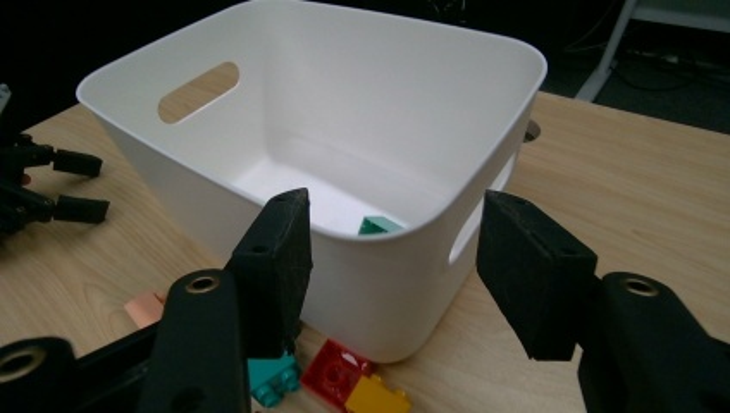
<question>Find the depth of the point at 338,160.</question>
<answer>0.38 m</answer>
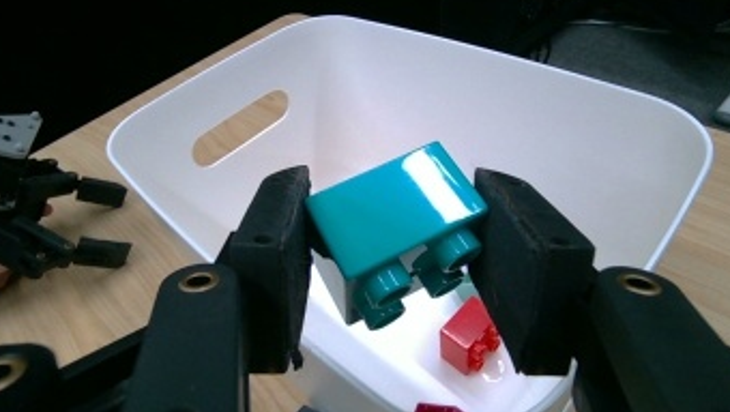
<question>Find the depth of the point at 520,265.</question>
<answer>0.08 m</answer>
